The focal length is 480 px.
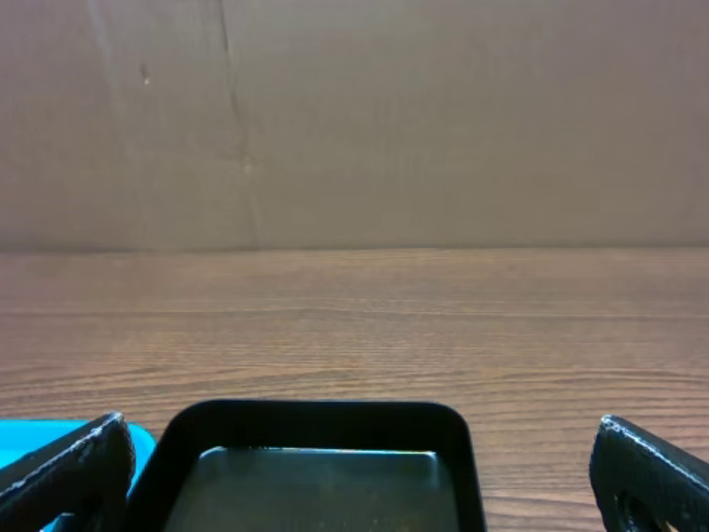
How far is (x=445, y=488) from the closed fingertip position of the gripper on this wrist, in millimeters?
232

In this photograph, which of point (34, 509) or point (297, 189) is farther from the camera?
point (297, 189)

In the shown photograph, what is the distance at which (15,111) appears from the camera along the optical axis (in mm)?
606

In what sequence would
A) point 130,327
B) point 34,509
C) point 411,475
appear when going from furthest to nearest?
1. point 130,327
2. point 411,475
3. point 34,509

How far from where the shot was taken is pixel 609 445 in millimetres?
88

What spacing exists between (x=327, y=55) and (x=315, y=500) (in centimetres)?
46.4

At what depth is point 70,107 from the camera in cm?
59.6

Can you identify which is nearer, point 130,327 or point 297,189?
point 130,327

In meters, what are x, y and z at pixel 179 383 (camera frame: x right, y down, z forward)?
(-0.150, 0.101, 0.413)

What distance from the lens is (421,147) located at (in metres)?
0.593

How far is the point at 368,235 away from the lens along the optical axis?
0.655 meters

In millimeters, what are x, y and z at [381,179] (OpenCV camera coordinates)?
(35, -111, 616)

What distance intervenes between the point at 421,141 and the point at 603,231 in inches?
10.73

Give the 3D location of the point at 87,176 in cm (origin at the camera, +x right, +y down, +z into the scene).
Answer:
(-35.7, -12.0, 64.0)

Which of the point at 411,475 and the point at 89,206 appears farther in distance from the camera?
the point at 89,206

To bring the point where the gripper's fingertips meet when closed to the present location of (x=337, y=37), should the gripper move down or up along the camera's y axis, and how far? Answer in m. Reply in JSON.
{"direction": "up", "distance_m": 0.293}

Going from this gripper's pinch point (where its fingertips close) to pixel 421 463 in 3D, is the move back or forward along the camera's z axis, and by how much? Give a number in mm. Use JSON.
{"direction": "forward", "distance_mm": 219}

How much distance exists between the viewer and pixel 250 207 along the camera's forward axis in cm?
64.6

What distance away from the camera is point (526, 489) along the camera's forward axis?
0.297m

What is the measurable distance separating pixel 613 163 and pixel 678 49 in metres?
0.136

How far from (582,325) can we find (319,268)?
310 millimetres

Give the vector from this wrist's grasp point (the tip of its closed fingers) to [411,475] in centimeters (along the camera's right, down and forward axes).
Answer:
(3.6, 9.9, 21.1)

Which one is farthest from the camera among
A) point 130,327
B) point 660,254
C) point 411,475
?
point 660,254

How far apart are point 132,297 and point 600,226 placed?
595 mm

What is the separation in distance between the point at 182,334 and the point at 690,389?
1.489 feet

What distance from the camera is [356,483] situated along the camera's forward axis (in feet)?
0.988

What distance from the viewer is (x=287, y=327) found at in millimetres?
488
